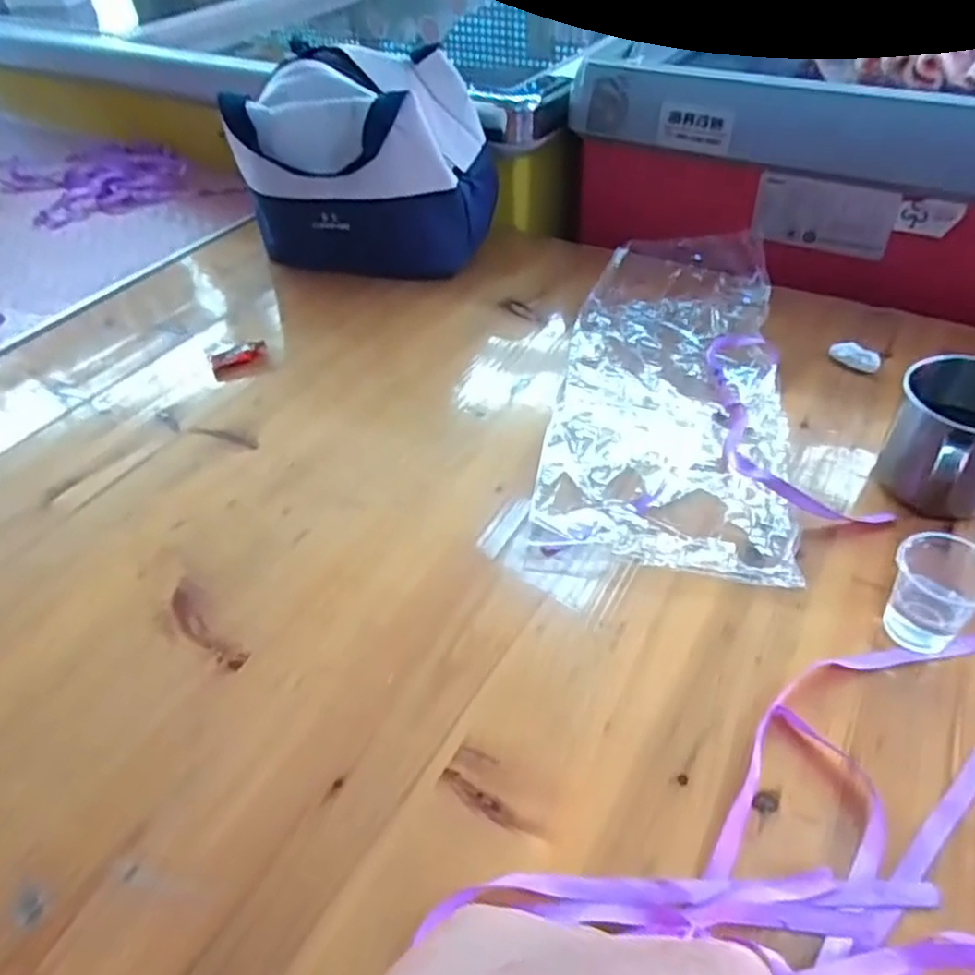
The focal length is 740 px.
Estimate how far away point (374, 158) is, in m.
0.67
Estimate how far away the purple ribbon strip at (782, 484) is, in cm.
54.8
